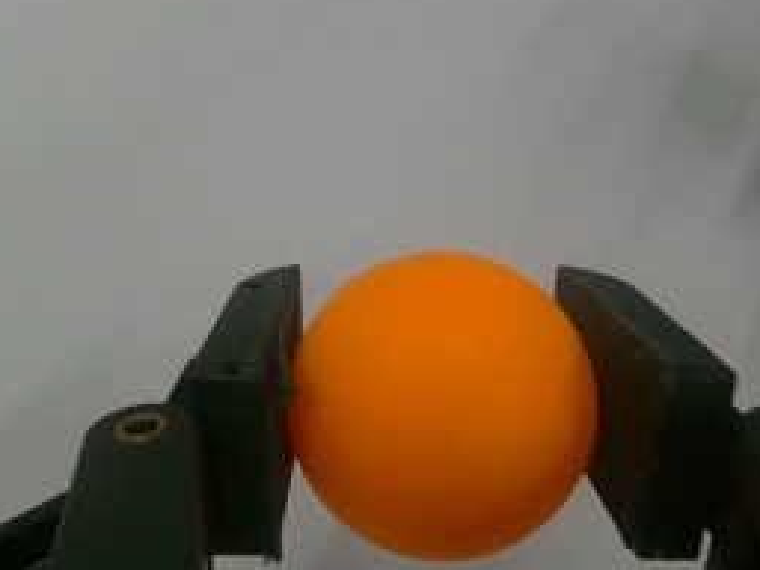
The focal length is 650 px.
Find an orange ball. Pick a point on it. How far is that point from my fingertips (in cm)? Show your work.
Where the fingertips would meet: at (420, 348), depth ≈ 11.2 cm
Orange ball: at (443, 420), depth ≈ 8.0 cm
Forward = object depth - fingertip depth = 8.0 - 11.2 = -3.2 cm
Right of the fingertips ≈ 0.0 cm
Down from the fingertips ≈ 0.7 cm
Total distance = √(forward² + right² + down²) = √((-3.2)² + 0.0² + 0.7²) = 3.3 cm
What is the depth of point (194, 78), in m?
0.201
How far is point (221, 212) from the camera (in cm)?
18.0
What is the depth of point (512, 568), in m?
0.146
